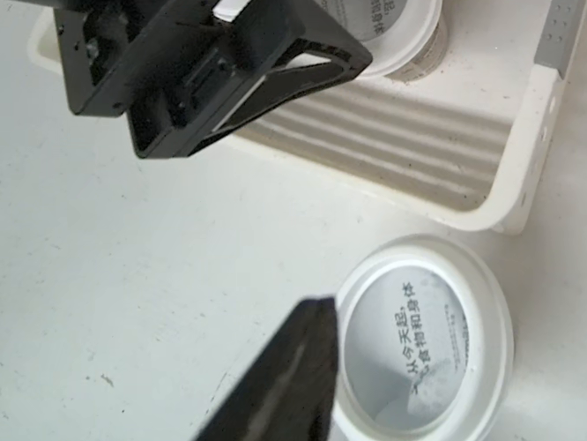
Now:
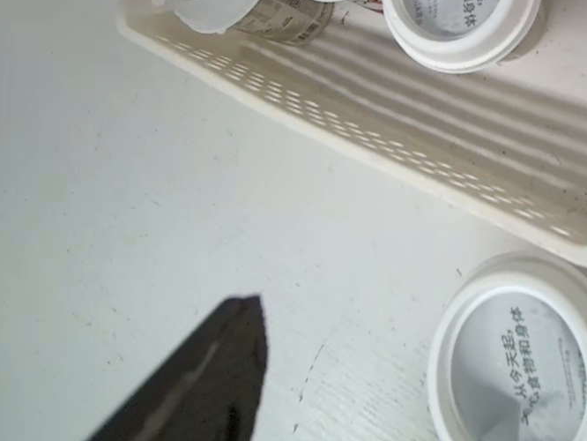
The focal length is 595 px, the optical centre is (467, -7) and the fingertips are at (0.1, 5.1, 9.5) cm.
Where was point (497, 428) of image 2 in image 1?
[391, 404]
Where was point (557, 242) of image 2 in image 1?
[442, 211]
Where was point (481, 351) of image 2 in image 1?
[376, 331]
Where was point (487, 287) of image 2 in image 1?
[380, 263]
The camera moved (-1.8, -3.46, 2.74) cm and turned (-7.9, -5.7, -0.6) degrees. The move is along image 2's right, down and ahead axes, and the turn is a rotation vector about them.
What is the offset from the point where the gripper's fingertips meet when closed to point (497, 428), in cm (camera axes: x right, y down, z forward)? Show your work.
Match in image 1: (391, 404)
Lens distortion: small
Without the rotation = (391, 404) rotated by (7.9, 5.7, 0.6) degrees = (451, 290)
Disparity in y = 290 - 428 = -138 px
Pixels from centre = 290 - (-7) = 297 px
Depth = (focal length · move down - pixels from centre · move ahead) / disparity = (595 · (-3.46) - 297 · 2.74) / (-138) = (-2058.7 - 813.78) / (-138) = -2872.48 / (-138) = 20.8 cm
Right of the camera ≈ 1.0 cm
Down from the camera ≈ 14.2 cm
Offset = (right, down, depth) - fingertips = (1.0, 14.2, 20.8) - (0.1, 5.1, 9.5) = (0.9, 9.1, 11.3) cm
Between the fingers? no
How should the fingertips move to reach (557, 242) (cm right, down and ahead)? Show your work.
Match in image 1: (442, 211)
Lens distortion: small
Without the rotation = (442, 211) rotated by (7.9, 5.7, 0.6) degrees = (499, 122)
Disparity in y = 122 - 242 = -120 px
Pixels from centre = 122 - (-7) = 129 px
Depth = (focal length · move down - pixels from centre · move ahead) / disparity = (595 · (-3.46) - 129 · 2.74) / (-120) = (-2058.7 - 353.46) / (-120) = -2412.16 / (-120) = 20.1 cm
Right of the camera ≈ 3.0 cm
Down from the camera ≈ 7.8 cm
Offset = (right, down, depth) - fingertips = (3.0, 7.8, 20.1) - (0.1, 5.1, 9.5) = (2.9, 2.7, 10.6) cm
Between the fingers? no
